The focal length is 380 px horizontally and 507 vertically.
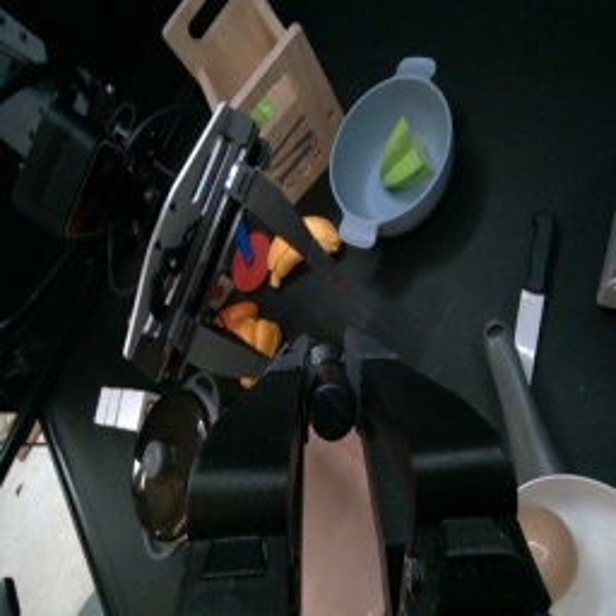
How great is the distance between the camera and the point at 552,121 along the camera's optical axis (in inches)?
13.59

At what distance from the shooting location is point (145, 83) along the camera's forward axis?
0.77 metres

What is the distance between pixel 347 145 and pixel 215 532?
37.7 cm

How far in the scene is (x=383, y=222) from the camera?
1.139 feet

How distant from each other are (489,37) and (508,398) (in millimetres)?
300

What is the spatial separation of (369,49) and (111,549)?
23.69 inches

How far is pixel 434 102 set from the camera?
1.176ft

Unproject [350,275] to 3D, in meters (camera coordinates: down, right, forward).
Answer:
(-0.025, 0.044, 0.412)

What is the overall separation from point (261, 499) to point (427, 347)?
30.1 centimetres

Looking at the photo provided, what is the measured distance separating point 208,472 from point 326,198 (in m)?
0.41

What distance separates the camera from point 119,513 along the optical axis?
51.1 cm

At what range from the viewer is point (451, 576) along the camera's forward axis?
66 millimetres

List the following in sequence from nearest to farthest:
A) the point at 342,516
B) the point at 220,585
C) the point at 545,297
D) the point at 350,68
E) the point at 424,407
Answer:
the point at 220,585, the point at 424,407, the point at 545,297, the point at 342,516, the point at 350,68

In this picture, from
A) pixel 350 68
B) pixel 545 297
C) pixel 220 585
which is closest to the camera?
pixel 220 585

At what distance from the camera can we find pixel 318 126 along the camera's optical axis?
1.425 feet

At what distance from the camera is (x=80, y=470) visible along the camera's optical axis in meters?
0.58

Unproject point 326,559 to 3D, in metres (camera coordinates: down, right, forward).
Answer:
(0.174, 0.015, 0.345)

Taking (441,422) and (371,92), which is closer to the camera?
(441,422)

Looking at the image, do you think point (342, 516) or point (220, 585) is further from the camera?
point (342, 516)

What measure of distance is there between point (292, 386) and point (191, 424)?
36.7 centimetres

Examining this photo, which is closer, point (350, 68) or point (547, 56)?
point (547, 56)

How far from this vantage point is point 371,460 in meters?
0.12

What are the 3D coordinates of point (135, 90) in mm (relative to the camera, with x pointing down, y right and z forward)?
(-340, -364, 786)
